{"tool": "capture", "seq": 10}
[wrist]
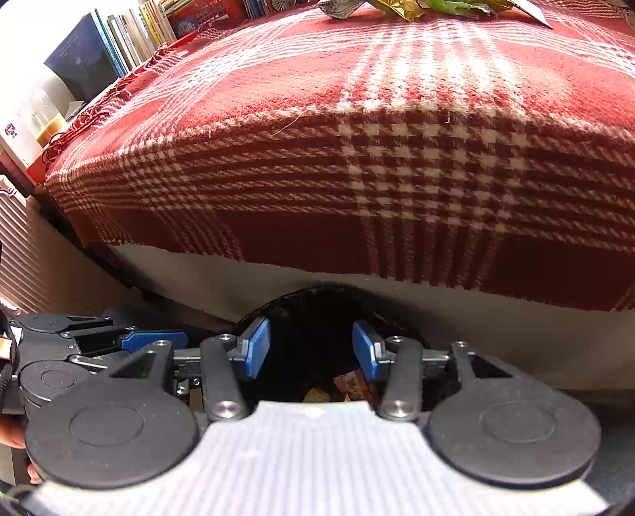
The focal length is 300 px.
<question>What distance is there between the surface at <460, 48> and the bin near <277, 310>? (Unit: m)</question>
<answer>0.35 m.</answer>
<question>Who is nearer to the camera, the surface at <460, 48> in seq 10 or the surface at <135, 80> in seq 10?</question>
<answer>The surface at <460, 48> in seq 10.</answer>
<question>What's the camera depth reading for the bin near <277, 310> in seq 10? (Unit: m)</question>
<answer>0.39 m.</answer>
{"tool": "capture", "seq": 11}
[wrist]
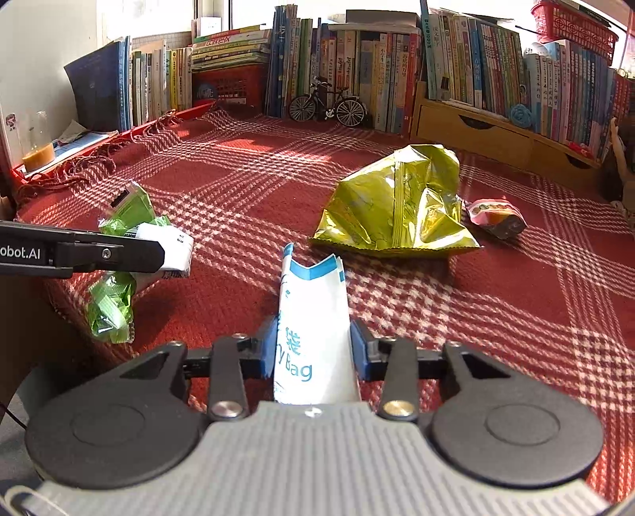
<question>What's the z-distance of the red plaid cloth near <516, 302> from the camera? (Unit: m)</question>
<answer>0.20 m.</answer>
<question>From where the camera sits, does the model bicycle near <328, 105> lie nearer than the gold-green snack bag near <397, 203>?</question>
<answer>Nope.</answer>
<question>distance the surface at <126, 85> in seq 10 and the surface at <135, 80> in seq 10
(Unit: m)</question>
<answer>0.04 m.</answer>
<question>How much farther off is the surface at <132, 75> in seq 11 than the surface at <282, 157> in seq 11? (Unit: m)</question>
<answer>0.07 m.</answer>
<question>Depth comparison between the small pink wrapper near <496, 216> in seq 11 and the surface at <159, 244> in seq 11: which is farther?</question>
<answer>The small pink wrapper near <496, 216> in seq 11.</answer>
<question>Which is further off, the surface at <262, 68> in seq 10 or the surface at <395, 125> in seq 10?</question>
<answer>The surface at <262, 68> in seq 10.</answer>
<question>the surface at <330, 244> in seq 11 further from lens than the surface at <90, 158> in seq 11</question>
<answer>Nope.</answer>
